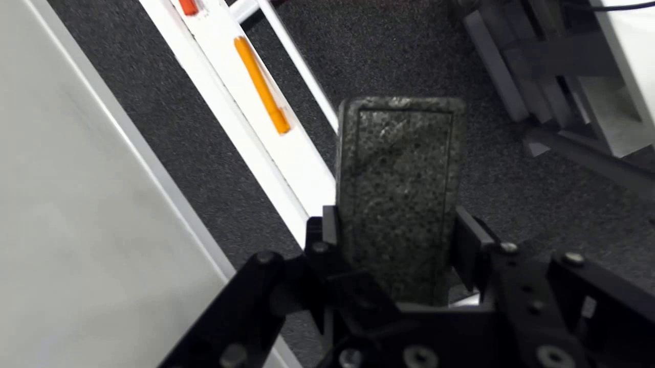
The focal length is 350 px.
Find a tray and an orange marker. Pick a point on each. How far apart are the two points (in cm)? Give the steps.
Tray: at (302, 163), depth ≈ 50.3 cm
Orange marker: at (261, 84), depth ≈ 47.0 cm
Gap in the image plane ≈ 11.7 cm
Depth gap = 50.3 − 47.0 = 3.3 cm
Straight-line distance = √(gap in the image plane² + depth gap²) = √(11.7² + 3.3²) = 12.2 cm
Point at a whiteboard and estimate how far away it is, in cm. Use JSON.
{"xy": [102, 204], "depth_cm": 25.0}
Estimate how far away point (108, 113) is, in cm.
28.6
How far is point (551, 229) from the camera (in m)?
1.232
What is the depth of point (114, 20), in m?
1.303
